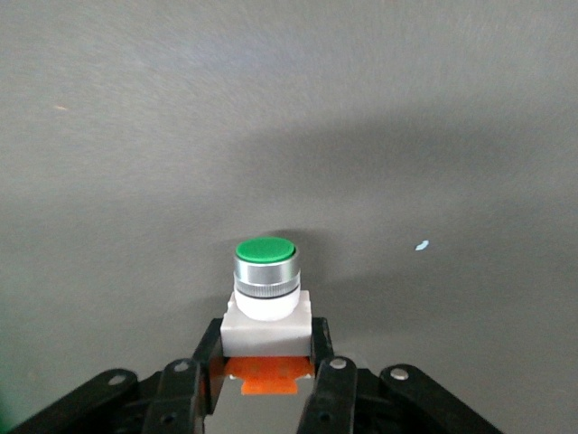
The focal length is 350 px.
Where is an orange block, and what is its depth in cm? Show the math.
Pixel: (265, 375)
Edges: (269, 357), (270, 393)
Size in the image = sqrt((270 - 269)**2 + (393 - 357)**2) = 36 px
Real size ~ 1.5 cm
Distance from the camera = focal length * real size / size in the image = 350 * 1.5 / 36 = 14.6 cm
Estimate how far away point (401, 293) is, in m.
0.183
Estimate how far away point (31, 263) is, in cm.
18.1
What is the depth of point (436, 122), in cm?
15.7
